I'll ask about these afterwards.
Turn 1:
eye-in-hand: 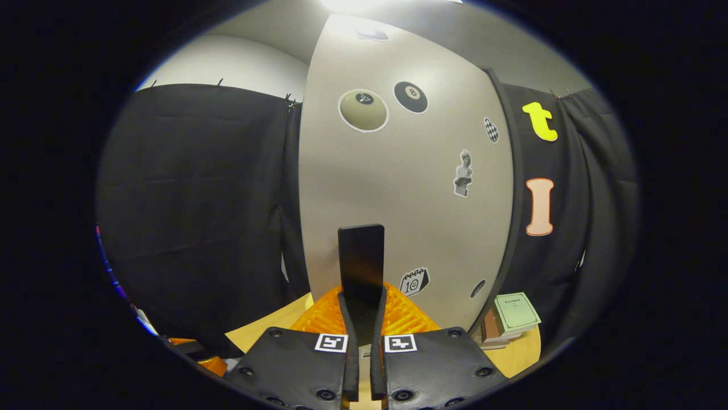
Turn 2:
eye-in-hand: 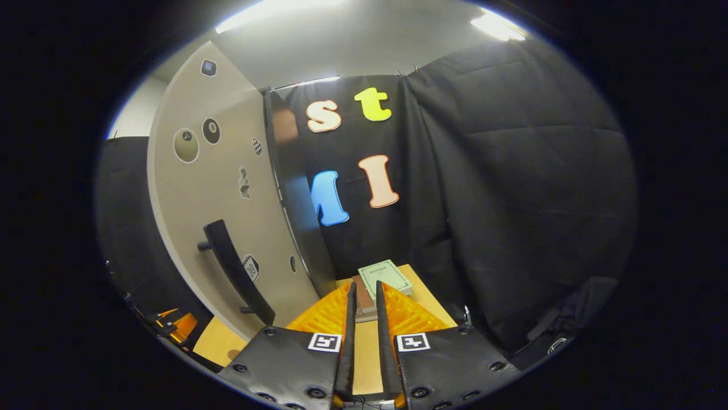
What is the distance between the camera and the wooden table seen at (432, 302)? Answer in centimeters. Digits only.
63
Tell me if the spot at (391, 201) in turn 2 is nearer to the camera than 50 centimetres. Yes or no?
No
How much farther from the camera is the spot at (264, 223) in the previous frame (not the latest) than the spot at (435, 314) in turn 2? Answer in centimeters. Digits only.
50
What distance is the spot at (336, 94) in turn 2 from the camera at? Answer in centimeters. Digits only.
88
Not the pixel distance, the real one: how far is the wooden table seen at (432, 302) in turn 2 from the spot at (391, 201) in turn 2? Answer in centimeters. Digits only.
64
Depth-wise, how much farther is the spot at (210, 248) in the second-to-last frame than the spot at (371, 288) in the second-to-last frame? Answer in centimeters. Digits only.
60
